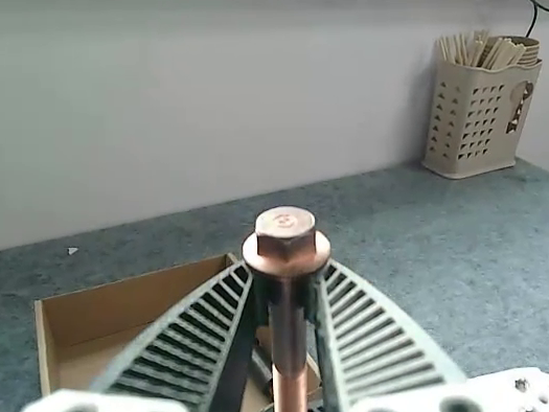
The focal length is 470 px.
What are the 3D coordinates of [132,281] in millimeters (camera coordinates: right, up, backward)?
(-109, -58, -369)

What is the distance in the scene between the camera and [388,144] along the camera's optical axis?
662 millimetres

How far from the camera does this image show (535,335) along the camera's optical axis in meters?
0.397

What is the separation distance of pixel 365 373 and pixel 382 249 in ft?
1.404

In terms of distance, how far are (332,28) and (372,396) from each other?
51.2 cm

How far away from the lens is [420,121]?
2.198 ft

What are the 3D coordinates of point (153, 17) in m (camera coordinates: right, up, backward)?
(-0.113, 0.176, -0.442)

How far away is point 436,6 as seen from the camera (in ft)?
1.924

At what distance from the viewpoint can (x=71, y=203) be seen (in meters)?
0.490

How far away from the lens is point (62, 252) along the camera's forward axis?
477 mm

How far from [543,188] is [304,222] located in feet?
2.097

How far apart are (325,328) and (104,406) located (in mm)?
45

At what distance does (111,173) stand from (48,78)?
109mm

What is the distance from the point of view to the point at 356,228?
1.760ft

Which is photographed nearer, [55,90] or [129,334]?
[129,334]

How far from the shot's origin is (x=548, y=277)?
0.466m

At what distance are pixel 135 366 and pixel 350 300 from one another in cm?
4.7

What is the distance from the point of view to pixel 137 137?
489 mm

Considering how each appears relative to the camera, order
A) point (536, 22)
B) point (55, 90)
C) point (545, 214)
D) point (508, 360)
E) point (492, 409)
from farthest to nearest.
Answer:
point (536, 22) → point (545, 214) → point (55, 90) → point (508, 360) → point (492, 409)

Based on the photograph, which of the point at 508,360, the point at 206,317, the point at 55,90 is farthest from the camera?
the point at 55,90

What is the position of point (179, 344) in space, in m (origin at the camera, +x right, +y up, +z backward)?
(-0.019, -0.028, -0.097)

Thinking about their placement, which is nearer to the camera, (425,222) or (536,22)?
(425,222)

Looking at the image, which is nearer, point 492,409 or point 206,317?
point 492,409
